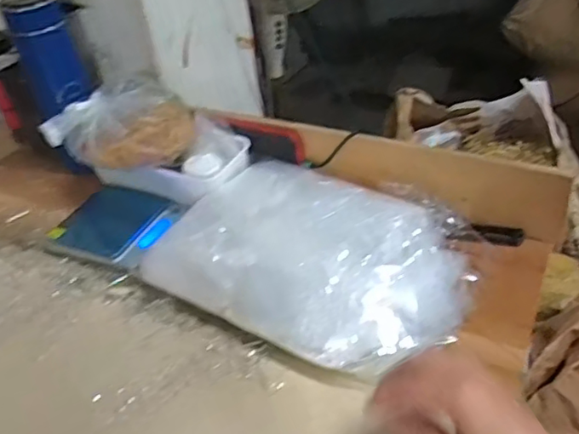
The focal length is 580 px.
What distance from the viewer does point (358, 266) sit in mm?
514

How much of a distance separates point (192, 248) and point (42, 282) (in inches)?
7.08

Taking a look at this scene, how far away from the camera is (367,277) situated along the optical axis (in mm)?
509

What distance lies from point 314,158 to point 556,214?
26.4 cm

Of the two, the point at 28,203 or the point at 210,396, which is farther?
the point at 28,203

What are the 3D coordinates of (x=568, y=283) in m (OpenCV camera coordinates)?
(0.338, 0.081, 0.688)

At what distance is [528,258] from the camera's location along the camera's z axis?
571 millimetres

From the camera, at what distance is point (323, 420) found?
1.537 ft

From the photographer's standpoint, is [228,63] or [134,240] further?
[228,63]

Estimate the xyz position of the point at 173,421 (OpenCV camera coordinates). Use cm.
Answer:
(-9.3, 16.5, 47.8)

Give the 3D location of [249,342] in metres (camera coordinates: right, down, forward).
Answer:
(-0.036, 0.113, 0.531)

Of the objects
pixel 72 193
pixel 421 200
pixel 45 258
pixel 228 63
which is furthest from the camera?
pixel 228 63

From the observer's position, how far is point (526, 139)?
1038mm

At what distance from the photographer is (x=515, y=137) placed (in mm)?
1056

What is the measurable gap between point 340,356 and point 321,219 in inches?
5.51

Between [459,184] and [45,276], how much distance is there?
1.476ft

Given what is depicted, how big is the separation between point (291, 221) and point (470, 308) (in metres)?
0.189

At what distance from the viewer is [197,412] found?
48.1 cm

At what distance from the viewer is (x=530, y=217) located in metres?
0.584

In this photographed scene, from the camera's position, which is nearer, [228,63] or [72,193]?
[72,193]

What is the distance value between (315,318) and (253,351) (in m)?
0.068

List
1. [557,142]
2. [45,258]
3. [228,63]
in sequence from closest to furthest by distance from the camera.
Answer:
1. [45,258]
2. [228,63]
3. [557,142]

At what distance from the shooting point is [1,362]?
0.559 m
